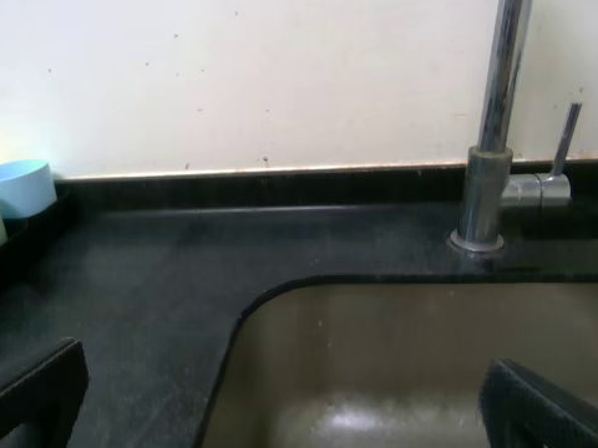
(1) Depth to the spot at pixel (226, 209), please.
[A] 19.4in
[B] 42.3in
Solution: [A]
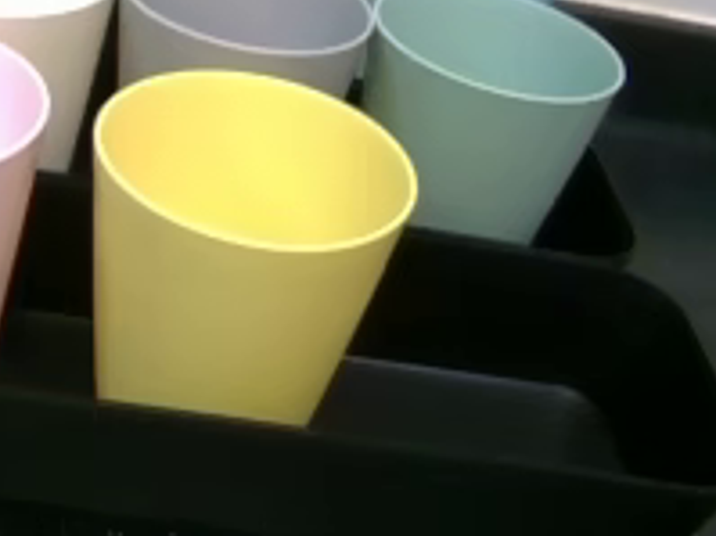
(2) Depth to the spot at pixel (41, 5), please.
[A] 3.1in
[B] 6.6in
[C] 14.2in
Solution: [C]
